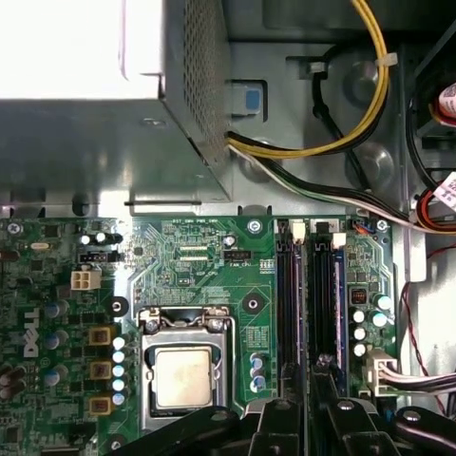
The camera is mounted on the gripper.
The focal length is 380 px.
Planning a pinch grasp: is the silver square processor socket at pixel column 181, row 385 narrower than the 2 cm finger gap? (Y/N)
N.
